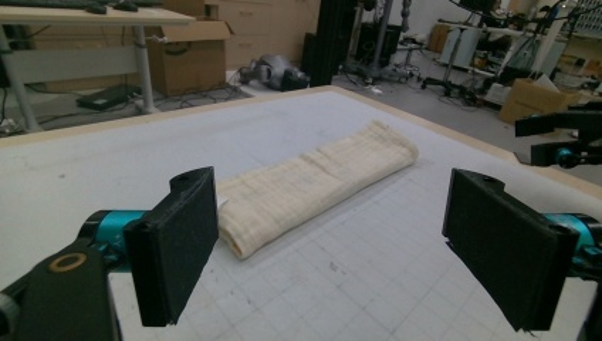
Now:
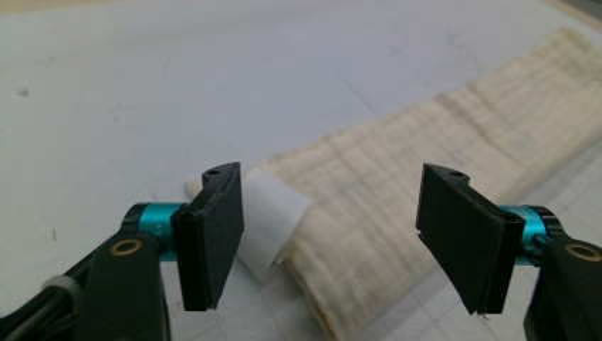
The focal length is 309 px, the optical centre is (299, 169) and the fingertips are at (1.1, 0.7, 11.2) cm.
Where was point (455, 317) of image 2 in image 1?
[308, 248]
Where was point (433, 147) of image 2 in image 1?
[295, 176]
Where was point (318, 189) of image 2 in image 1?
[232, 196]
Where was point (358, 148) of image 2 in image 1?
[254, 179]
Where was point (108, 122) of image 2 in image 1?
[113, 185]
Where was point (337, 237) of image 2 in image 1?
[240, 211]
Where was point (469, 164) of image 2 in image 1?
[314, 182]
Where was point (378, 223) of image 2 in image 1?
[262, 206]
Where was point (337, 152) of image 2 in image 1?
[243, 181]
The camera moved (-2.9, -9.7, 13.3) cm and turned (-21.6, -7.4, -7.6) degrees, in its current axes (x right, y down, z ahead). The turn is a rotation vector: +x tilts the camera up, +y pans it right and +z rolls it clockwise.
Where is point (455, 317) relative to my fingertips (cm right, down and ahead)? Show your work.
In image 1: (308, 248)
Lens distortion: small
Corrected for the turn = (308, 248) rotated by (21.6, 7.4, 7.6) degrees = (345, 133)
Parallax in y = 133 − 317 = -184 px
Pixels from centre = 133 − 169 = -36 px
Depth = (focal length × move down − pixels from centre × move ahead) / parallax = (309 × (-9.7) − (-36) × 13.3) / (-184) = (-2997.3 − (-478.8)) / (-184) = -2518.5 / (-184) = 13.7 cm
Right of the camera ≈ 7.0 cm
Down from the camera ≈ 6.7 cm
Offset = (right, down, depth) − fingertips = (7.0, 6.7, 13.7) − (1.1, 0.7, 11.2) = (5.9, 6.0, 2.5) cm
Between the fingers? no
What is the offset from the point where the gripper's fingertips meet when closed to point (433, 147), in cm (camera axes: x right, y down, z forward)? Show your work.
In image 1: (295, 176)
Lens distortion: small
Corrected for the turn = (295, 176) rotated by (21.6, 7.4, 7.6) degrees = (344, 57)
Parallax in y = 57 − 147 = -90 px
Pixels from centre = 57 − 169 = -112 px
Depth = (focal length × move down − pixels from centre × move ahead) / parallax = (309 × (-9.7) − (-112) × 13.3) / (-90) = (-2997.3 − (-1489.6)) / (-90) = -1507.7 / (-90) = 16.8 cm
Right of the camera = (x − centre x) × depth / focal length = (433 − 299) × 16.8 / 309 = 7.3 cm
Down from the camera = (y − centre y) × depth / focal length = (147 − 169) × 16.8 / 309 = -1.2 cm
Offset = (right, down, depth) − fingertips = (7.3, -1.2, 16.8) − (1.1, 0.7, 11.2) = (6.2, -1.9, 5.6) cm
Between the fingers? no
